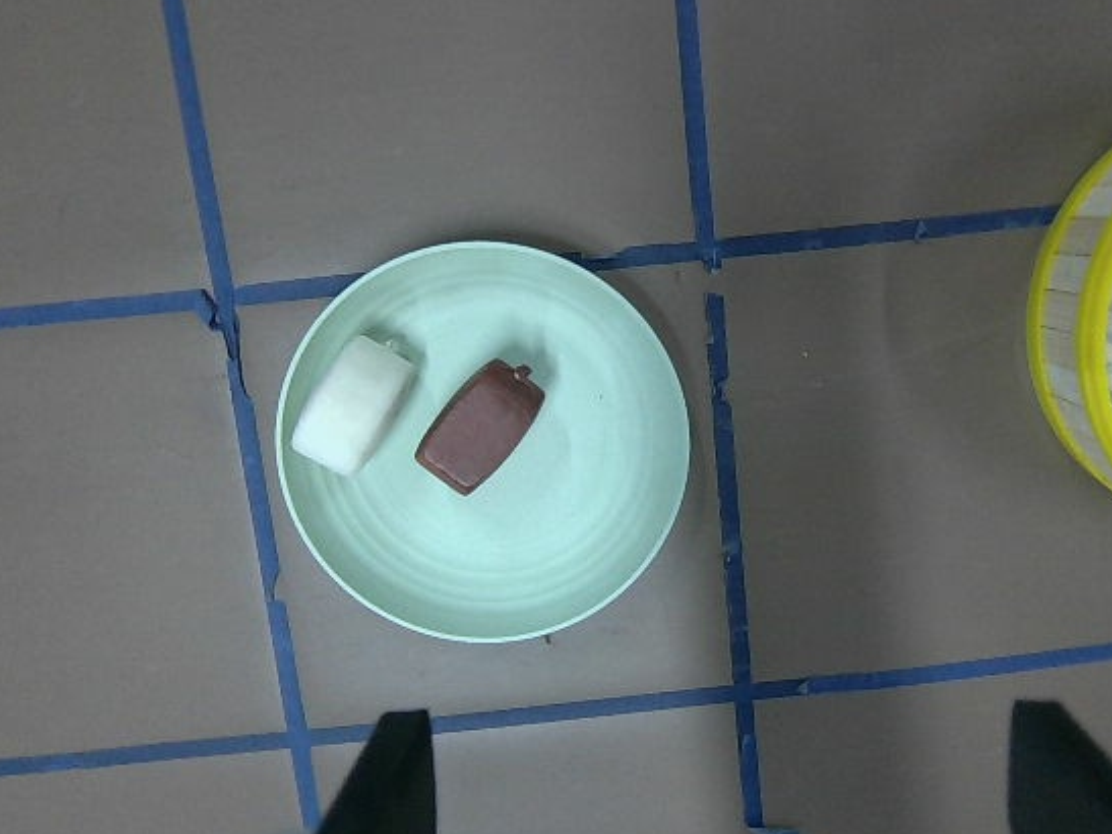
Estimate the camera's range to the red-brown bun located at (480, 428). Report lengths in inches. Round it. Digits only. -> 17
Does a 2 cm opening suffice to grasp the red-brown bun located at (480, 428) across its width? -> No
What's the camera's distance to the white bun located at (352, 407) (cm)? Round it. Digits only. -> 44
